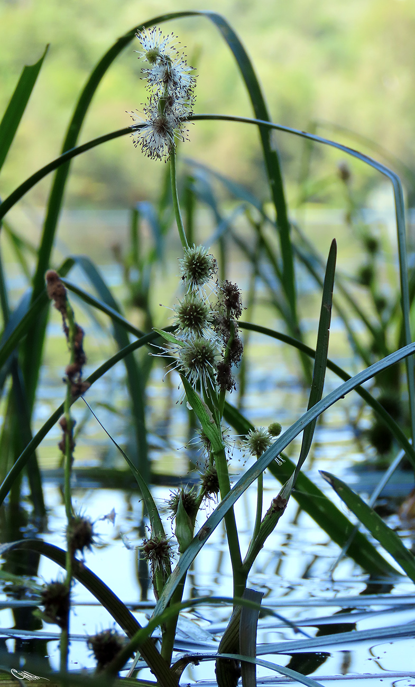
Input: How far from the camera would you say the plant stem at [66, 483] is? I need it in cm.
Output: Roughly 26.8 centimetres
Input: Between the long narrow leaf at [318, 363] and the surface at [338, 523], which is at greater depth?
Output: The surface at [338, 523]
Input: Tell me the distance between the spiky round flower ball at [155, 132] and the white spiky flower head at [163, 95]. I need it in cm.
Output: Roughly 1.2 centimetres
